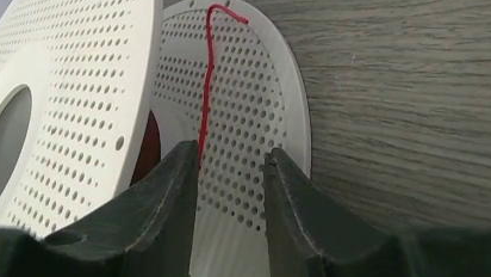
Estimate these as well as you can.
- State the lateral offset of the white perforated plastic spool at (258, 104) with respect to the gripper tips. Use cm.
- 1.0 centimeters right
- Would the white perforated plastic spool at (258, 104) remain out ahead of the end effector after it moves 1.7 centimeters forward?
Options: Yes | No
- Yes
